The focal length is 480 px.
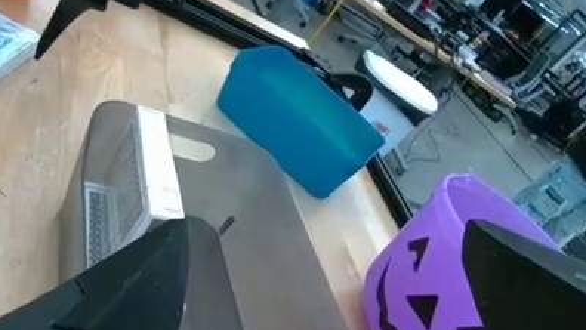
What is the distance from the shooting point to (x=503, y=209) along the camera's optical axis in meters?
0.457

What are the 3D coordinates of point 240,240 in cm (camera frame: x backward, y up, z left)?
(-36.7, -5.8, 4.0)

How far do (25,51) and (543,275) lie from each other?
42.5 cm

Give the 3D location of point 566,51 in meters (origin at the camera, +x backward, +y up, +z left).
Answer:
(-4.630, 1.106, -2.646)

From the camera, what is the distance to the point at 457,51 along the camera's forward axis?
9.291 feet

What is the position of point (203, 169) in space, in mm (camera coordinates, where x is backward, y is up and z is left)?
(-356, -3, 67)

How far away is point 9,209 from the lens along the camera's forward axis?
0.968 feet

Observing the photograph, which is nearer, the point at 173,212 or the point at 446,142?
the point at 173,212

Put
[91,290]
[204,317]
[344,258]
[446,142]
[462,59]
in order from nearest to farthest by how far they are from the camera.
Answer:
[91,290] → [204,317] → [344,258] → [462,59] → [446,142]

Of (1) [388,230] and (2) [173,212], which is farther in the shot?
(1) [388,230]

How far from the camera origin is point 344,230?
1.693 ft

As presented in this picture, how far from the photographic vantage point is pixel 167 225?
0.328ft

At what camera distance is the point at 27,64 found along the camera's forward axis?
15.92 inches

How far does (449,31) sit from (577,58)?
7.920ft

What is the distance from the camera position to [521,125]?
4853 millimetres

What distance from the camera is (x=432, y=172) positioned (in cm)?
353.3

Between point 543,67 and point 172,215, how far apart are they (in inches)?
205.85

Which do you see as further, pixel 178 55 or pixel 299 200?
pixel 178 55

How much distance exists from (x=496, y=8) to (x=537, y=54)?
0.610 m

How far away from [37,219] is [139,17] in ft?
1.215

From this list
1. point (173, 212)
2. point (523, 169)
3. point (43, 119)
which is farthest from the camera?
point (523, 169)

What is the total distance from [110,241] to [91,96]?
19.9cm

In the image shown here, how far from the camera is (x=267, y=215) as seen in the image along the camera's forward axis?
34.7 centimetres
